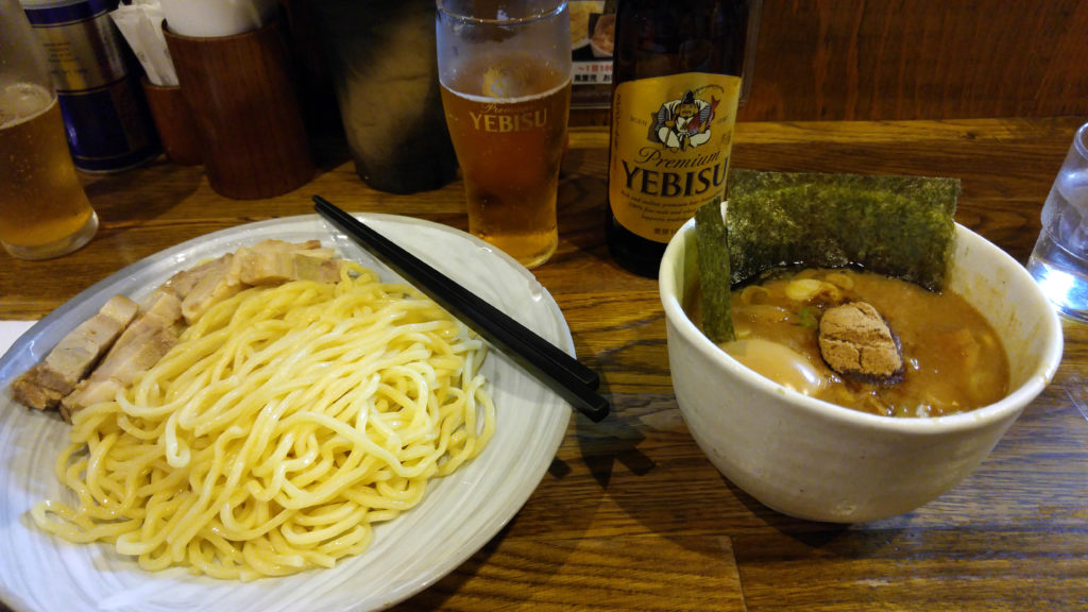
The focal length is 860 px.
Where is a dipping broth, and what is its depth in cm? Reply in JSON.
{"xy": [910, 312], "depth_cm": 35.4}
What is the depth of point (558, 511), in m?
0.358
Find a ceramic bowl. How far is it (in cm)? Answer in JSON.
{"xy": [846, 439], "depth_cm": 27.6}
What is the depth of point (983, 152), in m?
0.601
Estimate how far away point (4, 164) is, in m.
0.487
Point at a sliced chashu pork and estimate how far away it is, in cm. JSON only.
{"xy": [166, 321], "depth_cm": 42.6}
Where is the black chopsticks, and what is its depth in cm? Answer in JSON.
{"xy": [481, 316], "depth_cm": 39.6}
